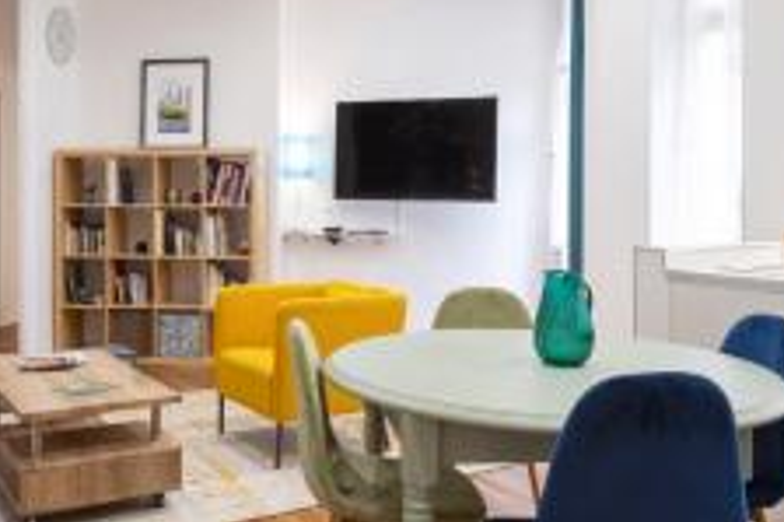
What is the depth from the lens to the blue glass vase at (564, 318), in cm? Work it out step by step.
Edge pixels: (564, 268), (564, 368)
Physical span across the line of sight ≈ 23.7 cm
Span in the image = 368 - 268 = 100 px
Focal length ≈ 850 px
Depth = focal length · physical span / span in the image = 850 · 23.7 / 100 = 201.4 cm
